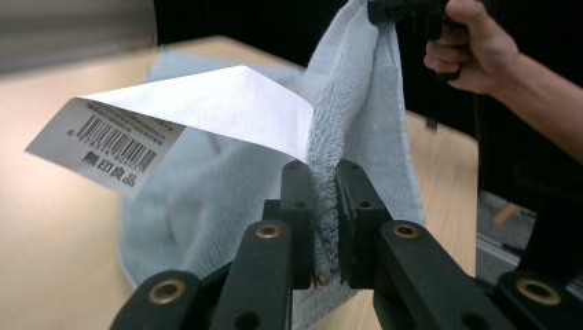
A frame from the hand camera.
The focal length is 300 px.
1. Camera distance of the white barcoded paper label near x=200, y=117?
13.3 cm
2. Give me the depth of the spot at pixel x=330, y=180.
10.9 cm
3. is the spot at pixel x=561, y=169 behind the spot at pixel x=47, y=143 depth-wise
yes
